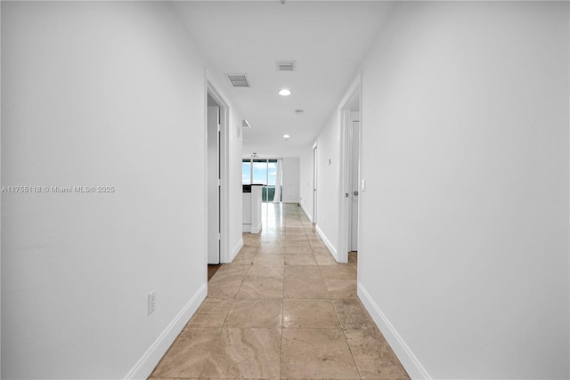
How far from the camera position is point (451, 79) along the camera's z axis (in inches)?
44.7

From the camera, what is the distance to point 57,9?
36.5 inches

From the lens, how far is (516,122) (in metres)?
0.85

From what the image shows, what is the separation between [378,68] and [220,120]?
6.98 ft

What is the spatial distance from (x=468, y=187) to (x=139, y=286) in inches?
66.7

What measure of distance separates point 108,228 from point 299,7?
69.6 inches

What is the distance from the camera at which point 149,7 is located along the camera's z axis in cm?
146

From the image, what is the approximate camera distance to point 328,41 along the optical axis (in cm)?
207

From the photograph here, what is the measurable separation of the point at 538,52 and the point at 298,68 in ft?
6.73

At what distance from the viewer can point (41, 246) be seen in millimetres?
906

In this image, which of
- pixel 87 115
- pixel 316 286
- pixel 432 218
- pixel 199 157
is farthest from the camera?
pixel 316 286

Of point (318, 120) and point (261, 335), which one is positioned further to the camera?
point (318, 120)

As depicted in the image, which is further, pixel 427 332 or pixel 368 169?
pixel 368 169

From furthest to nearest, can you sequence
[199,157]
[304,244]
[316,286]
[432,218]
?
[304,244], [316,286], [199,157], [432,218]

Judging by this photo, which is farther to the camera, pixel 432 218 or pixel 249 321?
pixel 249 321

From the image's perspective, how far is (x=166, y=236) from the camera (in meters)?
1.69

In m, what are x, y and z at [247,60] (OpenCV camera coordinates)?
(-0.36, -1.25, 2.41)

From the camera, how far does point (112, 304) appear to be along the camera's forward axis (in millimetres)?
1188

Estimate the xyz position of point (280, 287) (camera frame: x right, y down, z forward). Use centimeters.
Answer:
(-4, 107, 273)

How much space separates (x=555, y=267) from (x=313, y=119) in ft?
13.7

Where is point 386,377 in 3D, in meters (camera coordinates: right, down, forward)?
(0.60, 1.10, 1.46)

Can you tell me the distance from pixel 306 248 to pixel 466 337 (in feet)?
11.0

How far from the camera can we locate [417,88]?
1429 millimetres
